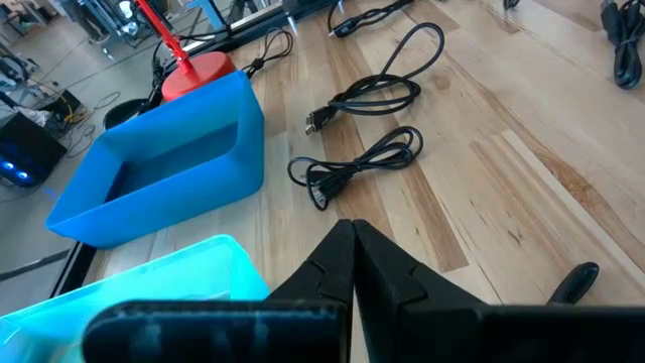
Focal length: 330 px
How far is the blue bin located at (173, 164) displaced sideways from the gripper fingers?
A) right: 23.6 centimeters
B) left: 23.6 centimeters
B)
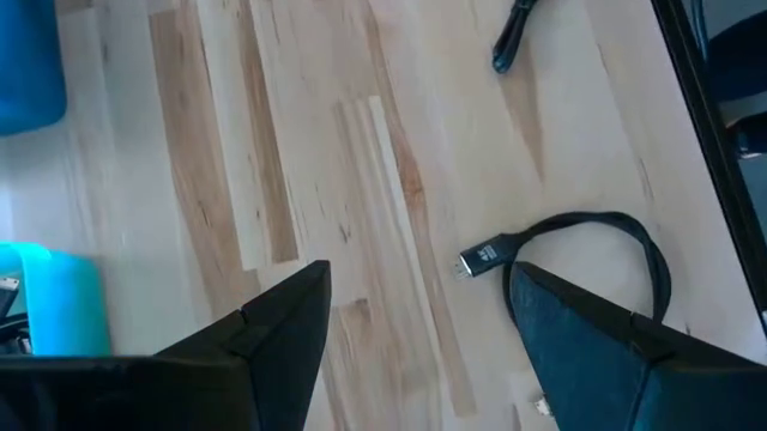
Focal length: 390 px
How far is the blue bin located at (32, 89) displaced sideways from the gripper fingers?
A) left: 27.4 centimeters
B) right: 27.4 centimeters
A)
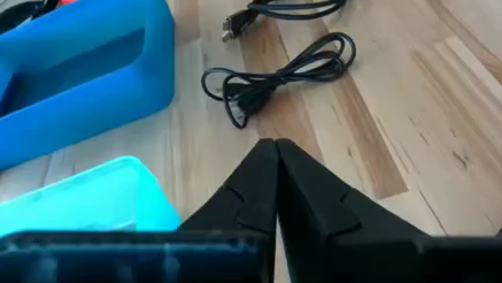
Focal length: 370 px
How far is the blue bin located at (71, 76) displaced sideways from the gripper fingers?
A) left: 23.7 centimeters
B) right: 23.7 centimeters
A)
